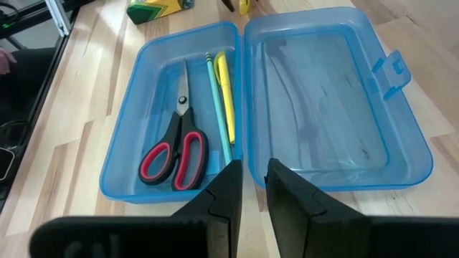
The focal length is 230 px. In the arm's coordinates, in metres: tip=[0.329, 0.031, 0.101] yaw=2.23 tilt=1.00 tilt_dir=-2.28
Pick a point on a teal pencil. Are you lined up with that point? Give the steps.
Teal pencil: at (218, 107)
Spot straight below the gripper: (284, 223)
Offset right in the image: about -0.057 m
Offset up in the image: about 0.126 m
Image right, in the arm's axes = (cos(yaw), sin(yaw)) = (cos(2.23), sin(2.23)) = (-0.612, 0.790)
Image up, in the arm's axes = (-sin(yaw), cos(yaw)) = (-0.790, -0.612)
Move = offset right * image right + offset up * image up = -0.057 * (-0.612, 0.790) + 0.126 * (-0.790, -0.612) = (-0.065, -0.122) m
New position = tip + move = (0.329, 0.031) + (-0.065, -0.122) = (0.264, -0.091) m
Length of the move = sqrt((-0.065)^2 + (-0.122)^2) = 0.138 m
Lined up (within 0.02 m)? 0.138 >= 0.02, so no
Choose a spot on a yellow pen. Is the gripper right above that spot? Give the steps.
Yellow pen: at (226, 93)
Spot straight below the gripper: (284, 223)
Offset right in the image: about -0.046 m
Offset up in the image: about 0.142 m
Image right, in the arm's axes = (cos(yaw), sin(yaw)) = (cos(2.23), sin(2.23)) = (-0.612, 0.790)
Image up, in the arm's axes = (-sin(yaw), cos(yaw)) = (-0.790, -0.612)
Move = offset right * image right + offset up * image up = -0.046 * (-0.612, 0.790) + 0.142 * (-0.790, -0.612) = (-0.084, -0.123) m
New position = tip + move = (0.329, 0.031) + (-0.084, -0.123) = (0.245, -0.092) m
Length of the move = sqrt((-0.084)^2 + (-0.123)^2) = 0.149 m
Lined up (within 0.02 m)? 0.149 >= 0.02, so no
